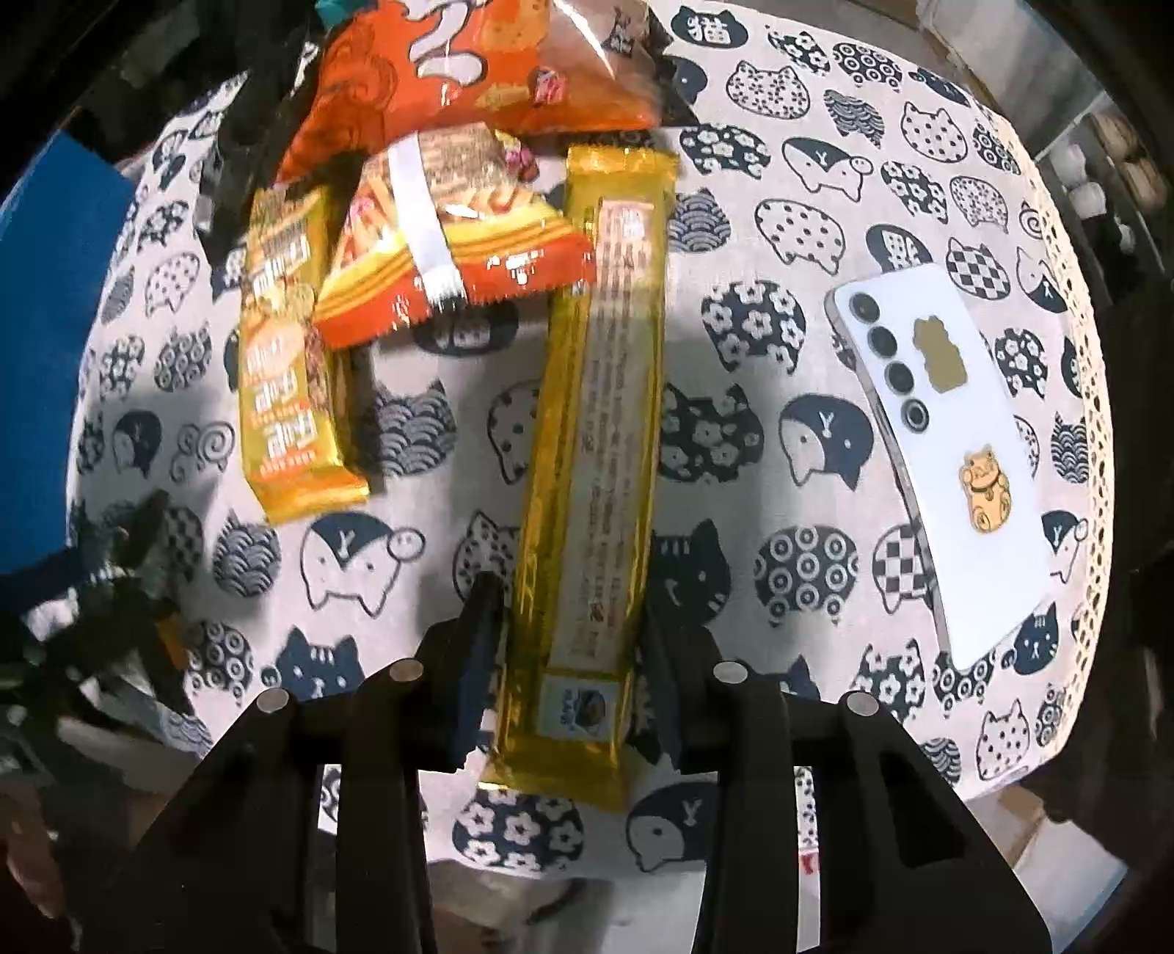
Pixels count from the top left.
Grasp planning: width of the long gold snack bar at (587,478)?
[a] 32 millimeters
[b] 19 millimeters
a
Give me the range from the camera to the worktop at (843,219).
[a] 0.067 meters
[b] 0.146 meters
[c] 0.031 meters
b
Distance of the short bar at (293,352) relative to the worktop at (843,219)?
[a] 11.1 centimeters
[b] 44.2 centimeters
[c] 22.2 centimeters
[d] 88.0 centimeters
c
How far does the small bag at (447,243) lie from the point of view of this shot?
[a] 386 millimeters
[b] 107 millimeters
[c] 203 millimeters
b
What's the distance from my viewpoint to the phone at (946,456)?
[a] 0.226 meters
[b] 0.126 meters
b
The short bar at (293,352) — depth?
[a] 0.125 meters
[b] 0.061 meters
a
